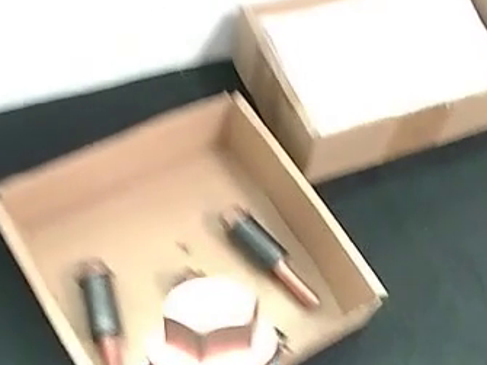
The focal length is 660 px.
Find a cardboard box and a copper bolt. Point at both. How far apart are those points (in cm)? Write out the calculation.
Cardboard box: pixel (131, 201), depth ≈ 43.5 cm
Copper bolt: pixel (228, 329), depth ≈ 11.5 cm
Offset across the image ≈ 10.2 cm
Depth offset = 43.5 - 11.5 = 32.0 cm
Distance = √(offset across the image² + depth offset²) = √(10.2² + 32.0²) = 33.6 cm
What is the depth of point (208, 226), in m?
0.438
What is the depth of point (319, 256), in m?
0.430
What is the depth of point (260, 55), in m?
0.469
